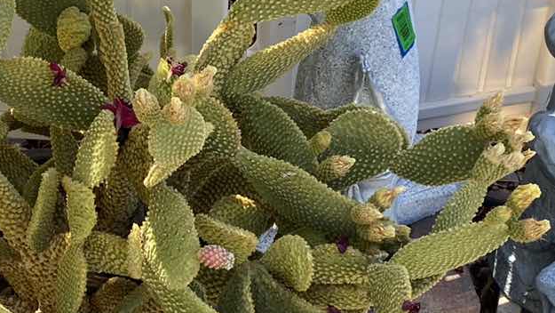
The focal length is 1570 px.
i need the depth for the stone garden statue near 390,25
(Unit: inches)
about 90.0 in
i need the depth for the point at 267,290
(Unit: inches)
about 72.3 in
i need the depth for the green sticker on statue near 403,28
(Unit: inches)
about 90.7 in
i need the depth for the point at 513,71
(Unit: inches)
about 107.4 in
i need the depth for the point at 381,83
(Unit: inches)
about 91.1 in
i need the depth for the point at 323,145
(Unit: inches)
about 73.7 in
